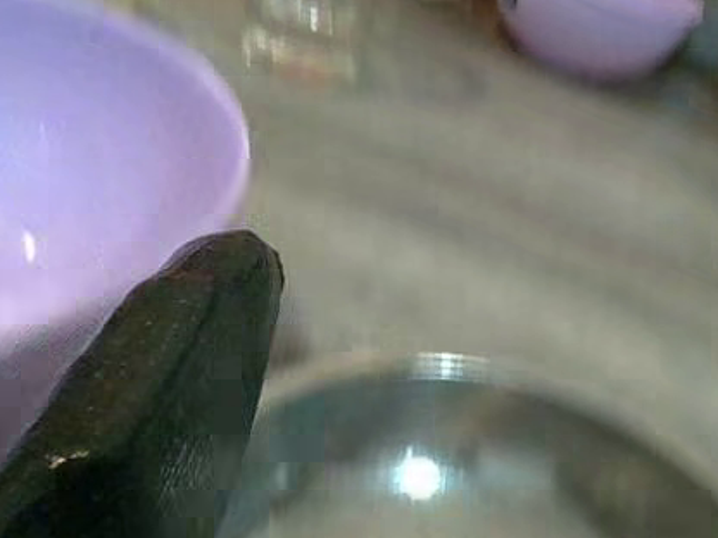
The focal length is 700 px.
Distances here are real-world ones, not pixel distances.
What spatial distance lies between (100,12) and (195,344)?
139 millimetres

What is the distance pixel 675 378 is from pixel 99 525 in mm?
203

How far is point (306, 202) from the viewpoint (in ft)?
0.809

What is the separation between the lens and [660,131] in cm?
38.6

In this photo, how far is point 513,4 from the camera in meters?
0.405

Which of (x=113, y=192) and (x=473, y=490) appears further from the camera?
(x=113, y=192)

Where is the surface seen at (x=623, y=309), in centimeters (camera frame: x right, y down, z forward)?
(9.6, 1.5, 24.4)

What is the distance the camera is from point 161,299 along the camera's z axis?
0.252 ft

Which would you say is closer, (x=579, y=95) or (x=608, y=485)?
(x=608, y=485)

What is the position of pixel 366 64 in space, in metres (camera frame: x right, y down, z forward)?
(0.004, -0.104, 0.352)

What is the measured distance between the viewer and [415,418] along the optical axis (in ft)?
0.505

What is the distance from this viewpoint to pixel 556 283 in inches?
9.70

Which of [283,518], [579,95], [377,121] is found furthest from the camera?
[579,95]

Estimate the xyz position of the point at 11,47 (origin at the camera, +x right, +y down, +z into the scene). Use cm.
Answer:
(-8.9, -5.7, 18.8)

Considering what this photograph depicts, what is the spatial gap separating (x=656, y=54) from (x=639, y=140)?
75mm

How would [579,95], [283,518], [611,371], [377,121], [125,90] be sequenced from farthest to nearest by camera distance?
[579,95] > [377,121] > [611,371] > [125,90] > [283,518]

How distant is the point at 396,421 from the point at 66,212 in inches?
4.07

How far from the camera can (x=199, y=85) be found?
16.8 centimetres

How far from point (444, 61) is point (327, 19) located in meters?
0.097

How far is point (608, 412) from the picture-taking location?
6.15 inches

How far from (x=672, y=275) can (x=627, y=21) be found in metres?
0.178

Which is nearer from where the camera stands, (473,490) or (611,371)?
(473,490)

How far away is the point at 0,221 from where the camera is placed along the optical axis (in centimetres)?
18.9
